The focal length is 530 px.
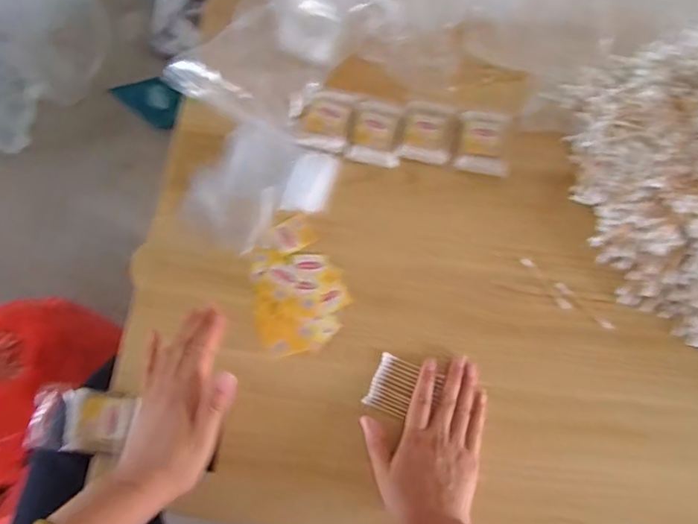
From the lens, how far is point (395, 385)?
549mm

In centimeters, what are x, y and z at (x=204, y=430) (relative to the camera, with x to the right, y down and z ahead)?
(-11.6, 13.5, 40.8)

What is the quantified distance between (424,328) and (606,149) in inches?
11.06

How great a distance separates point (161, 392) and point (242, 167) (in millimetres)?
301

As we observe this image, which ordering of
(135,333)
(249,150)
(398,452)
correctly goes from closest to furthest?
(398,452) → (135,333) → (249,150)

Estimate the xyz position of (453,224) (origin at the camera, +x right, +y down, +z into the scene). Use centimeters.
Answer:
(11.8, -4.1, 61.1)

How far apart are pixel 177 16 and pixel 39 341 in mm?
896

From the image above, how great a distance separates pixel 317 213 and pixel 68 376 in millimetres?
578

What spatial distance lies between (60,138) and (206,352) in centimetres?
105.8

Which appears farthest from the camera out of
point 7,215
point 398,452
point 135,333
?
point 7,215

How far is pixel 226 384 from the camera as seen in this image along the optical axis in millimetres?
419

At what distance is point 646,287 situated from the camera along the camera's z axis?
0.582 m

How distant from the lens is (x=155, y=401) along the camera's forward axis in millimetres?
426

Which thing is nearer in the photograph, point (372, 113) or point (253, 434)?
point (253, 434)

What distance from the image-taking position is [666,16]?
0.670 metres

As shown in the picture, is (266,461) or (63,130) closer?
(266,461)

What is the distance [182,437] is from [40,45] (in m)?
1.198

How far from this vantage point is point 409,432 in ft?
1.683

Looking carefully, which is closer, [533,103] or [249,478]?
[249,478]

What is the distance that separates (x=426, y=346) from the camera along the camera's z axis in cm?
57.4

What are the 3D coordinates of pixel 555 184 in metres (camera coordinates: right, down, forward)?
(0.239, -0.088, 0.632)

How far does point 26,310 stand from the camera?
3.096 ft

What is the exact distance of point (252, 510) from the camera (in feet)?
1.651
